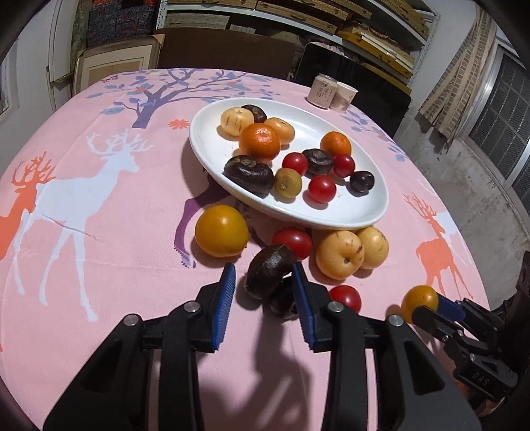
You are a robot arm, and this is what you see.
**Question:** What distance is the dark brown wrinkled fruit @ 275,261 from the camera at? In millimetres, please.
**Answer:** 121 millimetres

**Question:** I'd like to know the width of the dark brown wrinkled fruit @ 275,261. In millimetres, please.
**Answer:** 22 millimetres

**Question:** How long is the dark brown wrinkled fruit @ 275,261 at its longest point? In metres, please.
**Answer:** 0.038 metres

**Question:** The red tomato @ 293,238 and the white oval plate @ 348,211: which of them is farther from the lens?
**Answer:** the white oval plate

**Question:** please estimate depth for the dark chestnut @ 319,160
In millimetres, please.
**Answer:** 222 millimetres

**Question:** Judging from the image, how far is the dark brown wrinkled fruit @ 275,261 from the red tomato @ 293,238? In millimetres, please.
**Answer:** 35 millimetres

